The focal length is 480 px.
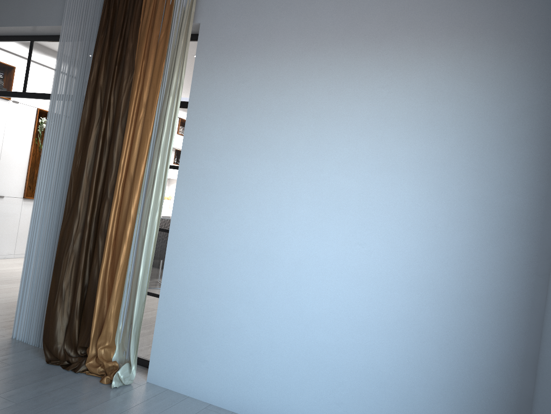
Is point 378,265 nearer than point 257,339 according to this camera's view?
Yes

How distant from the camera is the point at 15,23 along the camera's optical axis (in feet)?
14.4

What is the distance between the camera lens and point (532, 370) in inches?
101

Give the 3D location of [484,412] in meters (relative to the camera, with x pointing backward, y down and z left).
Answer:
(-2.65, 1.21, -1.16)

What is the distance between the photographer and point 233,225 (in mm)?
3353

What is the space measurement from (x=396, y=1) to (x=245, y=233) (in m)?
1.80

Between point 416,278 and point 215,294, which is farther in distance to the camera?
point 215,294

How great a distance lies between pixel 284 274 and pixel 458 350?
3.76 ft

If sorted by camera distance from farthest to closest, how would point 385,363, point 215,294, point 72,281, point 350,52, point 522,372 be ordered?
point 72,281 → point 215,294 → point 350,52 → point 385,363 → point 522,372

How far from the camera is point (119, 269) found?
11.5 feet

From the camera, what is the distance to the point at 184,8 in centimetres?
361

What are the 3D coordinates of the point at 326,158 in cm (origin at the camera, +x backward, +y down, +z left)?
(-312, -24, -34)

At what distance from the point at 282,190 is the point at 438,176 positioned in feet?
3.31

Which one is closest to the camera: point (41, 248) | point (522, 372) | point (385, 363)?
point (522, 372)

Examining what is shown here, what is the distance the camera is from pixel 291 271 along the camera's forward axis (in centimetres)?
316

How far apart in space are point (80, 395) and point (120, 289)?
745 mm

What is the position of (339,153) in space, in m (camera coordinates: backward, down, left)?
(-3.09, -0.26, -0.41)

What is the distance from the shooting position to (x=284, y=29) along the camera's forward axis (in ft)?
10.9

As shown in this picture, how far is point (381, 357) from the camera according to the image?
2890 millimetres

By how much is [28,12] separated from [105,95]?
1425 millimetres

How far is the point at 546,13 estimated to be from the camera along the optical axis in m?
2.68

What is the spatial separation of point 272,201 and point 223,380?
1.28 metres

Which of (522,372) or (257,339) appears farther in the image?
(257,339)
